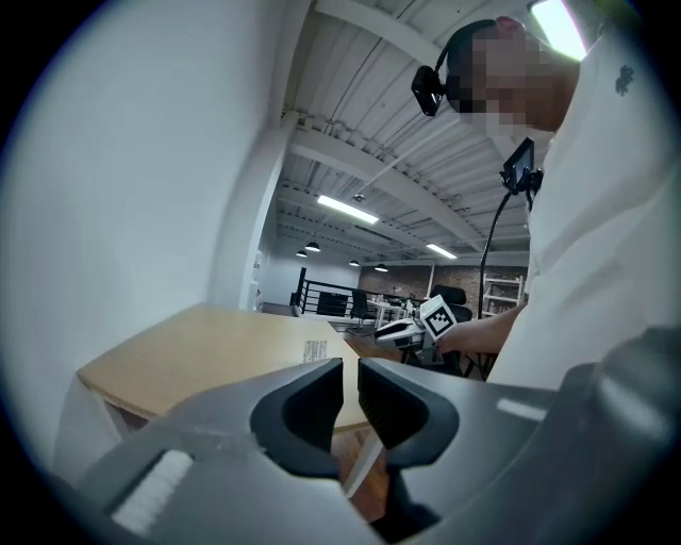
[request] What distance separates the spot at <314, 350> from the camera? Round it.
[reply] 52cm.
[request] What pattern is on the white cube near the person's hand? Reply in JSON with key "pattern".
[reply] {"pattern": "black and white square marker"}
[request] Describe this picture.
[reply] A gripper with black fingertips is in front of a light wooden table, while a person in a white top with a head-mounted device stands at the right in a large room with a white metal ceiling.
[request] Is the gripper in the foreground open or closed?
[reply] Nearly closed, with a narrow gap
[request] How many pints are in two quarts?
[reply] Four pints
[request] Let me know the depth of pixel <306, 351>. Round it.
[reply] 51cm.
